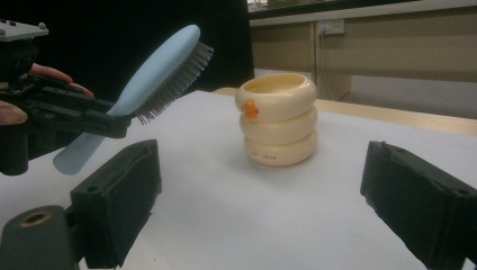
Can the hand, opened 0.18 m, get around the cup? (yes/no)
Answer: yes
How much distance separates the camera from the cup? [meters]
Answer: 0.277
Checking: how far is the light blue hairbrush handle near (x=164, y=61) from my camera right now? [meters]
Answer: 0.225
